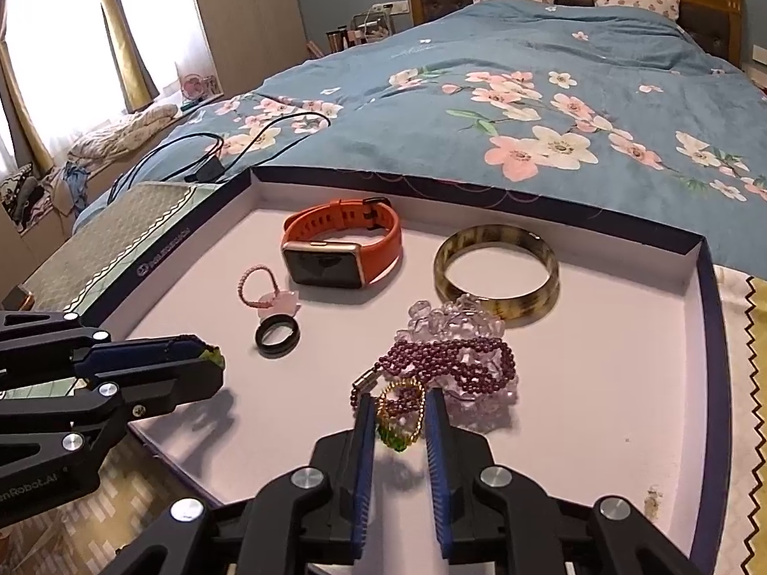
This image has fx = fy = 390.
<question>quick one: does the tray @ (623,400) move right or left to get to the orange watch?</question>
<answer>left</answer>
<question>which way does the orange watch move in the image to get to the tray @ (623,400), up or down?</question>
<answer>down</answer>
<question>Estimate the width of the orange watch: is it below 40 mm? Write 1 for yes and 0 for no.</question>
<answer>0</answer>
